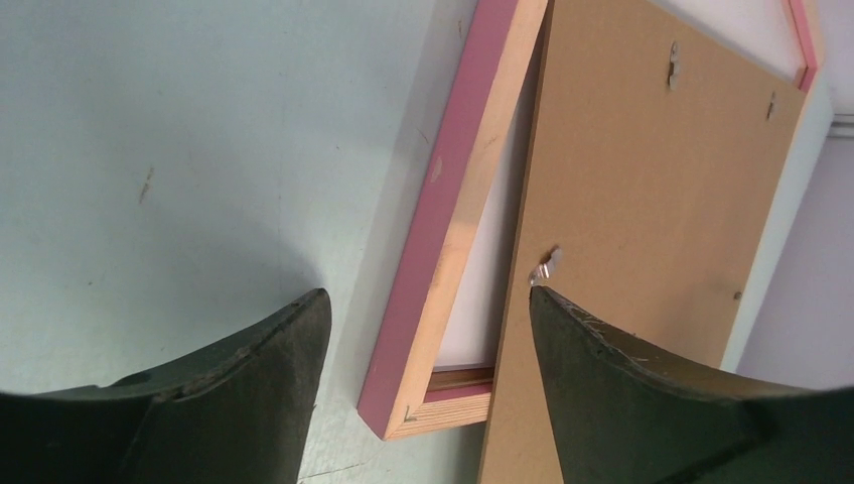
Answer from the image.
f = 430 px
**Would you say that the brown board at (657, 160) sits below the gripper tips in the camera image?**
Nope.

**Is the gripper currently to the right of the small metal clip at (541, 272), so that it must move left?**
Nope

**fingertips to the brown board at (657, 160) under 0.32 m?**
Yep

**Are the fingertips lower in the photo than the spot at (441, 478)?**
Nope.

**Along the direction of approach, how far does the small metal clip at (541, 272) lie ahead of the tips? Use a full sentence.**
The axial distance from the jaws to the small metal clip at (541, 272) is 4.5 cm.

